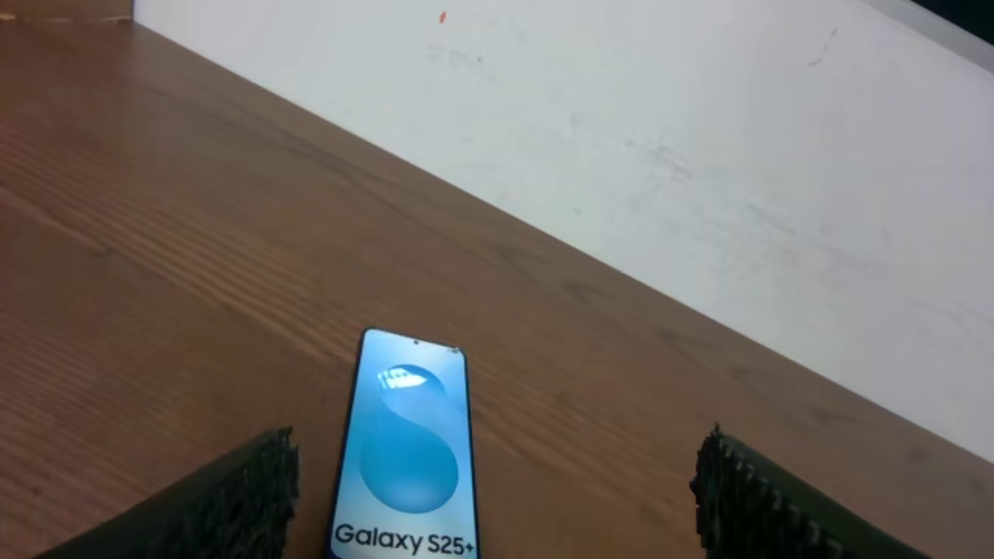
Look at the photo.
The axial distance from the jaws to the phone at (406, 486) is 0.12 metres.
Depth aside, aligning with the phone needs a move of 0.05 metres left and 0.14 metres down.
